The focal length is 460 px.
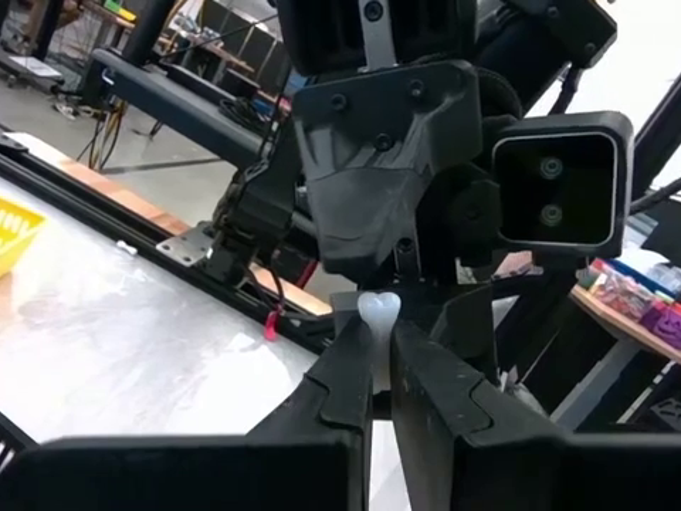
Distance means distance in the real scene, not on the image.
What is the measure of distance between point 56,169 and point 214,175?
3.719 meters

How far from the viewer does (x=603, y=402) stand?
2005mm

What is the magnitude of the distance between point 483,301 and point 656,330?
219.5 centimetres

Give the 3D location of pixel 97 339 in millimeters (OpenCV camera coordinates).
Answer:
(-217, 75, 406)

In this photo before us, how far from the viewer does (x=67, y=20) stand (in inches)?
165.91

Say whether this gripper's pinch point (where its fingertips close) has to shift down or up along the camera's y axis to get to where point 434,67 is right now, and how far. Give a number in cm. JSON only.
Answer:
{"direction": "up", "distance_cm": 7.6}

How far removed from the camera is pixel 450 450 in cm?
6.2

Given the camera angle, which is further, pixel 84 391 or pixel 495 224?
pixel 84 391

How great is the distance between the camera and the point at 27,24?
394.0 cm

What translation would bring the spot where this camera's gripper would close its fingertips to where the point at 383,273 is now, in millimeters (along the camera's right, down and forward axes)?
(7, -13, 72)

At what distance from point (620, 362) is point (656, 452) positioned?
2344 mm

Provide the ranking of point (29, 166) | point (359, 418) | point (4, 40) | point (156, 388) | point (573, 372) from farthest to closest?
point (4, 40) > point (573, 372) > point (29, 166) > point (156, 388) > point (359, 418)

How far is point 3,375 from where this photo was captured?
32.3 centimetres

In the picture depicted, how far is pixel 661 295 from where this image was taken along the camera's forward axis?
2.026 metres

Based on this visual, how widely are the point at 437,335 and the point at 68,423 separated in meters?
0.293

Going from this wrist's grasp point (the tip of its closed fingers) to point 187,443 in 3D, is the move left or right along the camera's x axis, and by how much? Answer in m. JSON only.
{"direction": "left", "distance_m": 0.021}

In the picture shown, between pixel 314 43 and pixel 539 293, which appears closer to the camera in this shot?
pixel 314 43

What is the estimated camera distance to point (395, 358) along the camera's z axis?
89 mm

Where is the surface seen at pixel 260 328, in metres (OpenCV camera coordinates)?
(-0.101, 0.092, 0.575)

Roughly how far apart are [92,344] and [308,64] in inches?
13.51

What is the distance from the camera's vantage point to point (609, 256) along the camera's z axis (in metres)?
0.171

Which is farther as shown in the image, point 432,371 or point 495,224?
point 495,224

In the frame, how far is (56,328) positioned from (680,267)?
9.457 feet

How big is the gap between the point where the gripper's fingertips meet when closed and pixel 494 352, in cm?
9.0

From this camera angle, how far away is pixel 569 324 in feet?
9.944

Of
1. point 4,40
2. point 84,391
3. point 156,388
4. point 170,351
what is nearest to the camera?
point 84,391

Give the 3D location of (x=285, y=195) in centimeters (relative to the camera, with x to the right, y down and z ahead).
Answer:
(-6.6, -7.3, 55.6)
